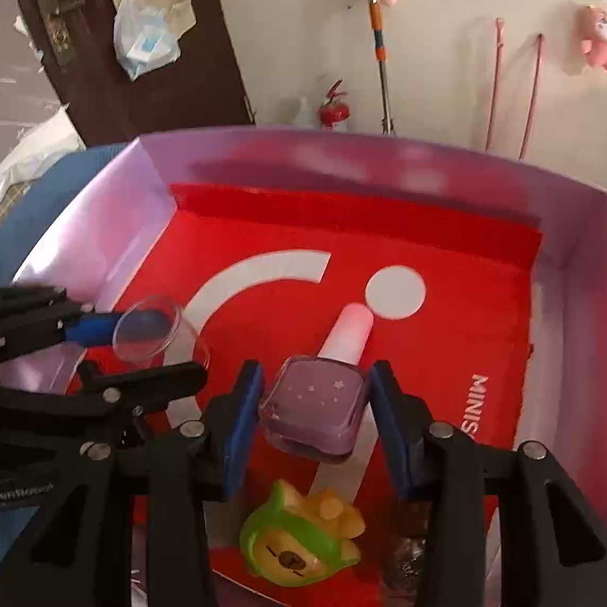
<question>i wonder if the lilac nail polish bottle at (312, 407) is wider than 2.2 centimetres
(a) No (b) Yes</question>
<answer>b</answer>
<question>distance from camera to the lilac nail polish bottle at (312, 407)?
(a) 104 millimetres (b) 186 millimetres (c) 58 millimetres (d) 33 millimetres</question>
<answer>a</answer>
